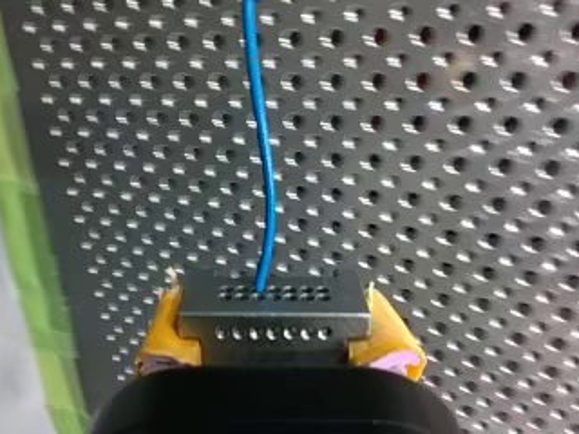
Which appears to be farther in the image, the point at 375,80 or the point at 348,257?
the point at 348,257

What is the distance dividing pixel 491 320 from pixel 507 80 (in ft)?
0.430

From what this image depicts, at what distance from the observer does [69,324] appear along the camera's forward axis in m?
0.410

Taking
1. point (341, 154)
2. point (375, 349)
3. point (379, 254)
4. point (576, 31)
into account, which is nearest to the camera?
point (375, 349)

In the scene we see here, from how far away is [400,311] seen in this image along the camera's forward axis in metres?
0.317

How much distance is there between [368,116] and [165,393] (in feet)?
0.696

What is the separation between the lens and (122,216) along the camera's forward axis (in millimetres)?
343

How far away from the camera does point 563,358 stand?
0.300 meters

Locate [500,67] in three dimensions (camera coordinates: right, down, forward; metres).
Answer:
(0.091, -0.064, 0.243)

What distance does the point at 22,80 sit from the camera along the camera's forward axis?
31.8 cm

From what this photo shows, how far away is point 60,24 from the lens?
0.966 ft

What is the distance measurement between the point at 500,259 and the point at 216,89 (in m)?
0.171

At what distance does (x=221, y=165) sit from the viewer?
1.001ft

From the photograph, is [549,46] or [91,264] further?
[91,264]

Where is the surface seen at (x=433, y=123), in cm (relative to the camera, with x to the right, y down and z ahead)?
(6.8, -4.4, 26.2)

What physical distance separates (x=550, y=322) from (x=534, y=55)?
140mm

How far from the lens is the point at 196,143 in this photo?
304 millimetres

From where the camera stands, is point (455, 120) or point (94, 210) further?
point (94, 210)

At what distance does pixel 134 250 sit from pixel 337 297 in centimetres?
26.2

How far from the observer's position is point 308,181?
0.968 feet

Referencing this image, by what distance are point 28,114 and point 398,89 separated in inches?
8.71

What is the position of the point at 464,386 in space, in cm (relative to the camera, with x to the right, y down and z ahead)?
(10.4, 10.2, 33.0)

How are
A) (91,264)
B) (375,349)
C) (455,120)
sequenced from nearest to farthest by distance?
(375,349)
(455,120)
(91,264)
